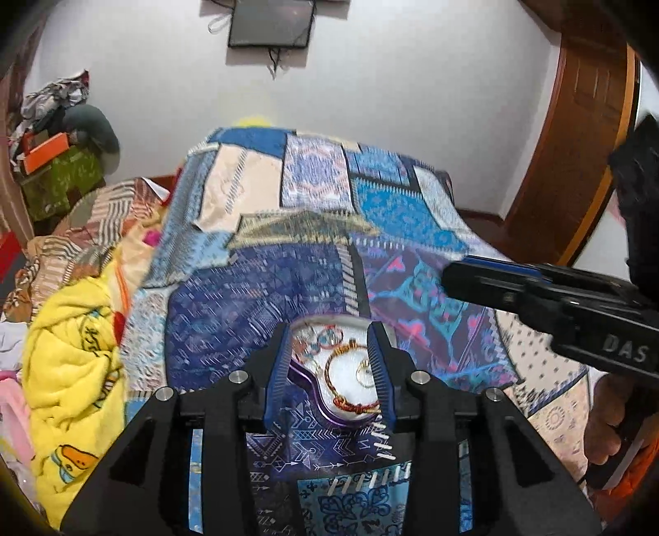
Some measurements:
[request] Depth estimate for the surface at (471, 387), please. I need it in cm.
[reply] ~21.9cm
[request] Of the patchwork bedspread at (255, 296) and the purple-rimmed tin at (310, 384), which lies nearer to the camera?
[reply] the purple-rimmed tin
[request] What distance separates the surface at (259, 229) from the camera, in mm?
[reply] ~402mm
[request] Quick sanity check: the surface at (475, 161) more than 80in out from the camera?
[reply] no
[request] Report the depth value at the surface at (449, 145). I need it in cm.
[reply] ~142.7cm
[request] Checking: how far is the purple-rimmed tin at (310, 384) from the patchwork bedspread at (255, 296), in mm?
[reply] ~105mm
